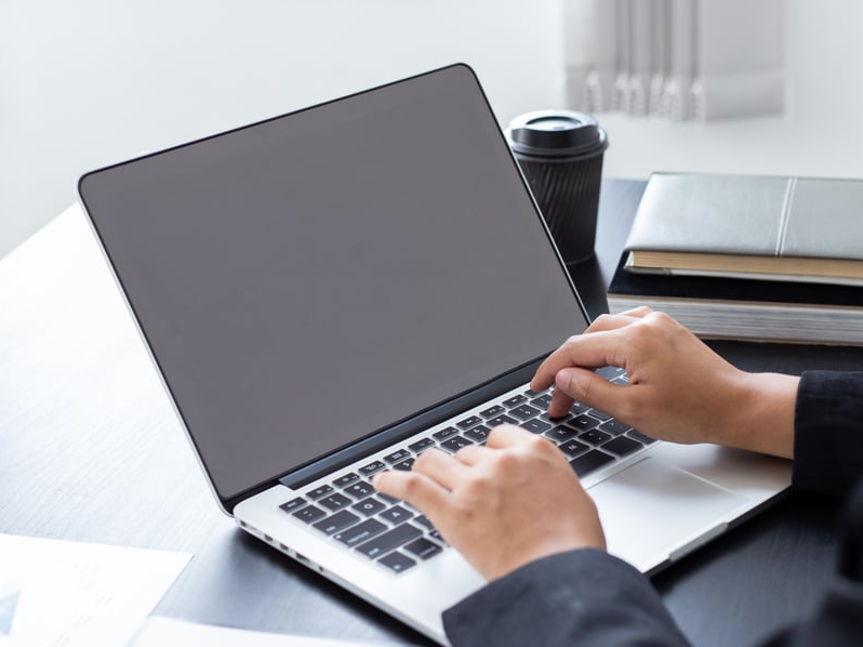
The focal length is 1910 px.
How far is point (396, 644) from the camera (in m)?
1.045
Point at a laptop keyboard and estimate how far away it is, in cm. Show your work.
Pixel: (409, 525)
Opposite edges: (313, 528), (625, 383)
Size in pixels = √((625 − 313)² + (528 − 383)²) = 344 px
True size ≈ 20.7 cm
Distance = focal length × true size ÷ size in pixels = 1910 × 20.7 ÷ 344 = 114.9 cm
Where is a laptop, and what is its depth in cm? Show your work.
Pixel: (380, 337)
Opposite edges: (137, 159), (676, 555)
Size in pixels = √((676 − 137)² + (555 − 159)²) = 669 px
True size ≈ 41.5 cm
Distance = focal length × true size ÷ size in pixels = 1910 × 41.5 ÷ 669 = 118.5 cm
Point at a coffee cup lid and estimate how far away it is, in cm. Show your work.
Pixel: (555, 134)
Opposite edges: (508, 133), (605, 135)
Size in pixels = √((605 − 508)² + (135 − 133)²) = 97 px
True size ≈ 7.4 cm
Distance = focal length × true size ÷ size in pixels = 1910 × 7.4 ÷ 97 = 145.7 cm
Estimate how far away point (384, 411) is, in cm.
120.7
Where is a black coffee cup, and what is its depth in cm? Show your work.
Pixel: (562, 173)
Opposite edges: (547, 110), (584, 260)
Size in pixels = √((584 − 547)² + (260 − 110)²) = 154 px
True size ≈ 11.7 cm
Distance = focal length × true size ÷ size in pixels = 1910 × 11.7 ÷ 154 = 145.1 cm
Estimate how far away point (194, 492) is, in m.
1.195
